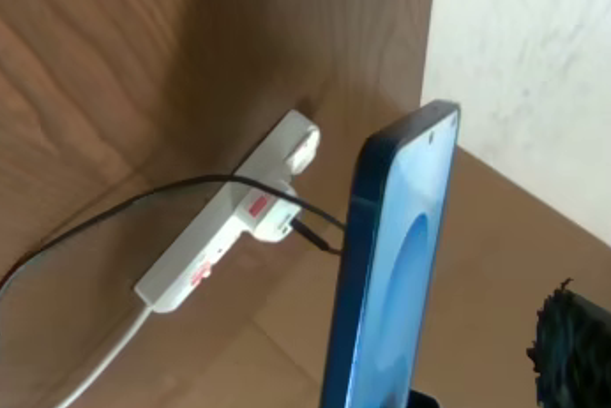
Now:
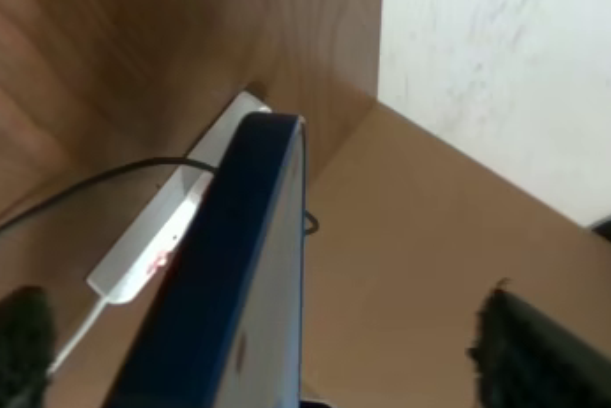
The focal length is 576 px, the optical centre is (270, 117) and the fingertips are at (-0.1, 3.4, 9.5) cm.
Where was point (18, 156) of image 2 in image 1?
[84, 169]
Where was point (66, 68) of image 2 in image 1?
[134, 86]
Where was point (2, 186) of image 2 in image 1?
[67, 196]
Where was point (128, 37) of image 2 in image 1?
[192, 59]
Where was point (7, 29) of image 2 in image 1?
[85, 50]
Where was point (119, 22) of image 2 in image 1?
[185, 44]
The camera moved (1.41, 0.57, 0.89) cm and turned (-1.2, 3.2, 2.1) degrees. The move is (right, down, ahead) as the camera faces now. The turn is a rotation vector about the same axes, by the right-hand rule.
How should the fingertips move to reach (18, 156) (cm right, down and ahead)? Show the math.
In image 1: (84, 169)
Lens distortion: small
Corrected for the turn = (84, 169) rotated by (1.2, -3.2, -2.1) degrees = (50, 165)
Shift in x = 50 - 18 = 32 px
Pixels from centre = 50 - 270 = -220 px
Depth = (focal length · move right - pixels from centre · move ahead) / shift = (576 · 1.41 - (-220) · 0.89) / 32 = (812.16 - (-195.8)) / 32 = 1007.96 / 32 = 31.5 cm
Right of the camera = (x - centre x) · depth / focal length = (18 - 270) · 31.5 / 576 = -13.8 cm
Down from the camera = (y - centre y) · depth / focal length = (156 - 117) · 31.5 / 576 = 2.1 cm
From the fingertips = (right, down, depth) - fingertips = (-13.8, 2.1, 31.5) - (-0.1, 3.4, 9.5) = (-13.7, -1.3, 22.0) cm
Between the fingers? no
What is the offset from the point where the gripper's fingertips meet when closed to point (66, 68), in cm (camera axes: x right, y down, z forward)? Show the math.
In image 1: (134, 86)
Lens distortion: small
Corrected for the turn = (134, 86) rotated by (1.2, -3.2, -2.1) degrees = (98, 79)
Shift in x = 98 - 66 = 32 px
Pixels from centre = 98 - 270 = -172 px
Depth = (focal length · move right - pixels from centre · move ahead) / shift = (576 · 1.41 - (-172) · 0.89) / 32 = (812.16 - (-153.08)) / 32 = 965.24 / 32 = 30.2 cm
Right of the camera = (x - centre x) · depth / focal length = (66 - 270) · 30.2 / 576 = -10.7 cm
Down from the camera = (y - centre y) · depth / focal length = (68 - 117) · 30.2 / 576 = -2.6 cm
From the fingertips = (right, down, depth) - fingertips = (-10.7, -2.6, 30.2) - (-0.1, 3.4, 9.5) = (-10.6, -6.0, 20.7) cm
Between the fingers? no
